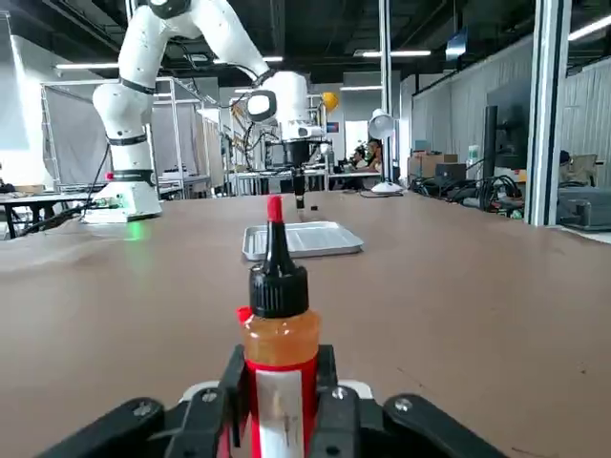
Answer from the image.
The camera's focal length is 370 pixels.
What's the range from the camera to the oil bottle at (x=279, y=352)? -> Maybe 0.124 metres.
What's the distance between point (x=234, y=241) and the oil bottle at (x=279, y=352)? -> That's roughly 0.616 metres.
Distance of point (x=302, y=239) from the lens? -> I'd say 0.700 metres.
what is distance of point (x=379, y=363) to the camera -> 0.272 metres.
